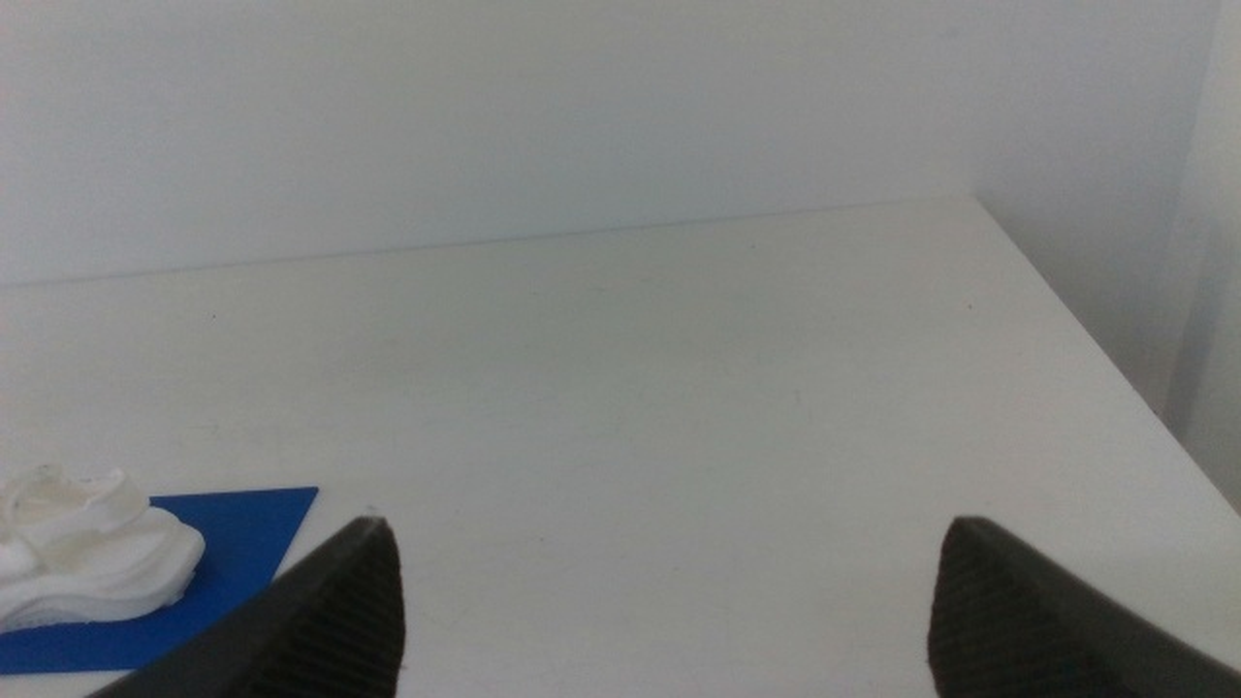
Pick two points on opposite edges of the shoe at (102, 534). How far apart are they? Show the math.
True size ≈ 6.1 cm
Edge pixels: (102, 477), (102, 621)
Size in the image = 621 - 477 = 144 px
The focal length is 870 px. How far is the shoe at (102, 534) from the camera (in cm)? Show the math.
Distance = focal length × true size / size in the image = 870 × 6.1 / 144 = 36.9 cm
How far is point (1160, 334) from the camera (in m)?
0.666
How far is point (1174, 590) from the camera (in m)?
0.309
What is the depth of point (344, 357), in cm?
52.6
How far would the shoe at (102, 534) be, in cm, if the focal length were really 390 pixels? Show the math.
Distance = focal length × true size / size in the image = 390 × 6.1 / 144 = 16.5 cm
